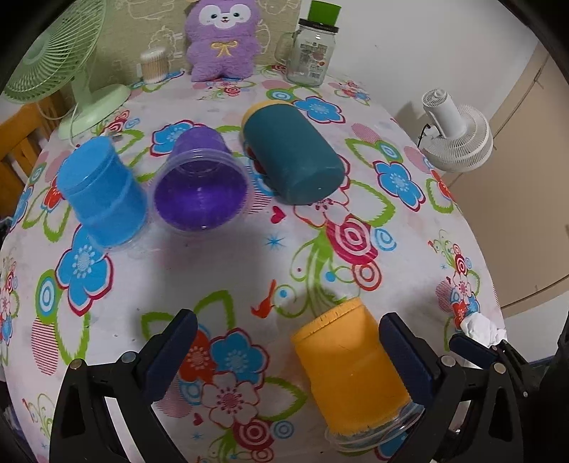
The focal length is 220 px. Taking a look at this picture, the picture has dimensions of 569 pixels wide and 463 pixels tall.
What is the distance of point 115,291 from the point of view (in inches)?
5.44

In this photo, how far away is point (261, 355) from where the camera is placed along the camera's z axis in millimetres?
143

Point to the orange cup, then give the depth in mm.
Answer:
(350, 370), 107 mm

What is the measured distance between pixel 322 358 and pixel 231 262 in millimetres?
99

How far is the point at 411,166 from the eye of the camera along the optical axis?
0.281m

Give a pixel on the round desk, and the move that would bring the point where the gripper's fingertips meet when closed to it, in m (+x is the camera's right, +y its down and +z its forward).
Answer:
(227, 277), offset (-0.045, -0.012, 0.033)

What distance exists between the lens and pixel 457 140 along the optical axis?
0.466 metres

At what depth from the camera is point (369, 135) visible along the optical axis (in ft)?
0.955

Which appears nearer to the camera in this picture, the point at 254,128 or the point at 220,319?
the point at 220,319

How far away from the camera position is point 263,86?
1.012ft

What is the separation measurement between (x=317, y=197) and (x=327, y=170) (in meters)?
0.033

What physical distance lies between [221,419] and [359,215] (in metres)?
0.220

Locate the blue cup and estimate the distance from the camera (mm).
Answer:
[103,192], 108 mm

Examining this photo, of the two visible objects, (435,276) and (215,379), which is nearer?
(215,379)

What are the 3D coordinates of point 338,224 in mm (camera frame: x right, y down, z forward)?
(49, -23, 203)

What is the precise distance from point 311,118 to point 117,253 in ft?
0.975

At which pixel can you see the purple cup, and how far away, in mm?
(201, 185), 182 mm

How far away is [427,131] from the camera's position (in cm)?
51.0

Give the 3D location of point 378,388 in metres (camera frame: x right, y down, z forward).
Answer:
(0.052, 0.079, 0.098)

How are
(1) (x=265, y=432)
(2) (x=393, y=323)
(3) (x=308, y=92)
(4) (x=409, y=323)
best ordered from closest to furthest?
(2) (x=393, y=323)
(1) (x=265, y=432)
(4) (x=409, y=323)
(3) (x=308, y=92)

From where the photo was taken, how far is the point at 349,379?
0.344 feet
